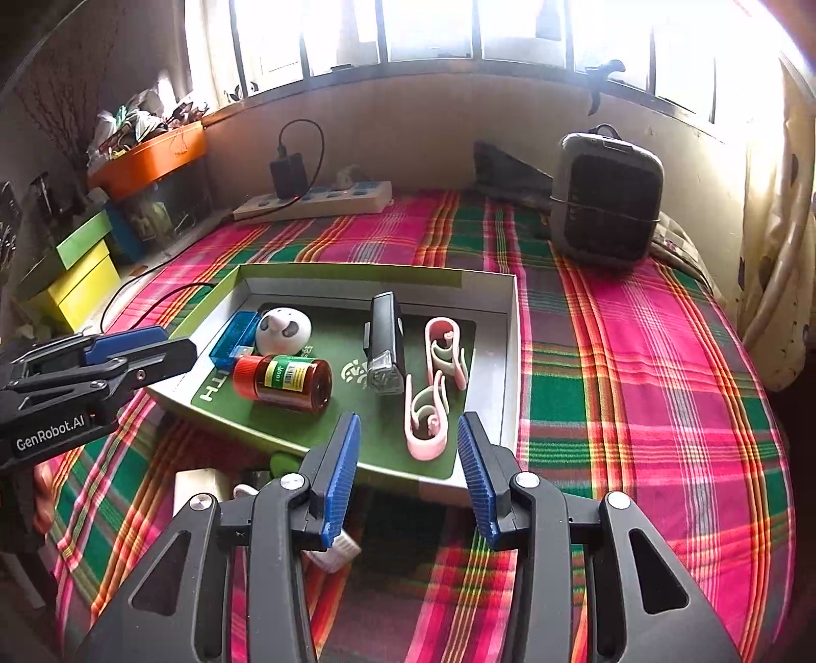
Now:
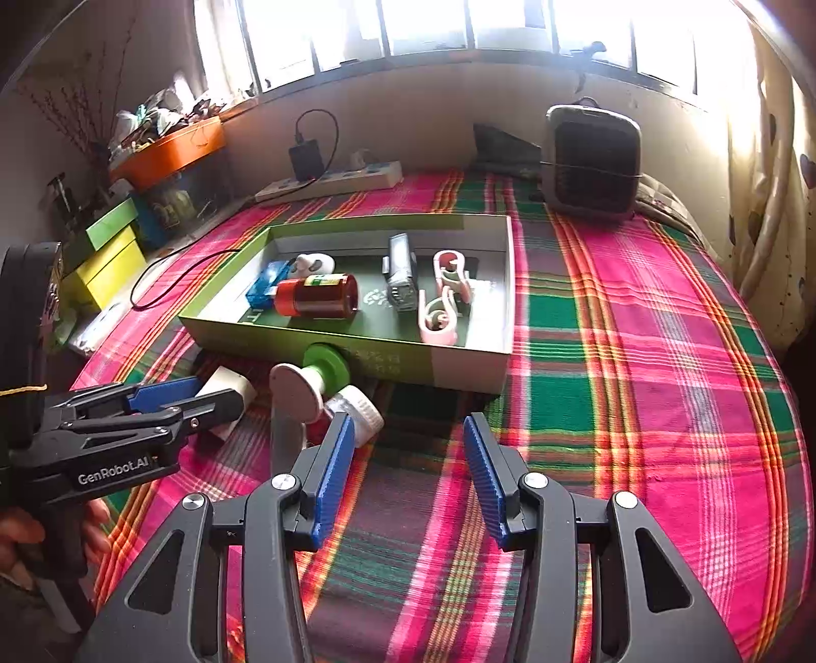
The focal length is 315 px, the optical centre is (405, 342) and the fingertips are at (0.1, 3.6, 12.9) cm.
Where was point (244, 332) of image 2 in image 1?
[203, 417]
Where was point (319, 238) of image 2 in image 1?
[295, 283]
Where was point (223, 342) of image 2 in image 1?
[185, 416]
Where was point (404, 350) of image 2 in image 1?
[384, 475]
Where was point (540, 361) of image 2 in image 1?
[541, 468]
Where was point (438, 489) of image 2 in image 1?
[420, 614]
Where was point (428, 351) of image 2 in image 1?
[412, 481]
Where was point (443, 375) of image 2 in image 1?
[429, 497]
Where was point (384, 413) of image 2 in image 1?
[360, 538]
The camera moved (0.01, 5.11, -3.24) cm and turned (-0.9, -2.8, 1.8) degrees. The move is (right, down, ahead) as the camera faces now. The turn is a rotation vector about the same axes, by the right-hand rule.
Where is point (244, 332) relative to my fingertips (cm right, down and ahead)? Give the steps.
Match in image 1: (203, 417)
Lens distortion: too large to triangulate
Depth by eye ~ 18.6 cm
Right of the camera ~ -10.6 cm
Down from the camera ~ -0.7 cm
Offset = (right, down, depth) - fingertips = (-10.6, -0.7, 18.6) - (0.1, 3.6, 12.9) = (-10.7, -4.3, 5.7) cm
Between the fingers? no
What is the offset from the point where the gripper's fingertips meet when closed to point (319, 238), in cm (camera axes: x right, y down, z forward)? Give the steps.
Match in image 1: (295, 283)
Lens distortion: too large to triangulate
Depth by eye ~ 29.5 cm
Right of the camera ~ -8.7 cm
Down from the camera ~ -10.4 cm
Offset = (right, down, depth) - fingertips = (-8.7, -10.4, 29.5) - (0.1, 3.6, 12.9) = (-8.8, -14.0, 16.6) cm
Between the fingers? no
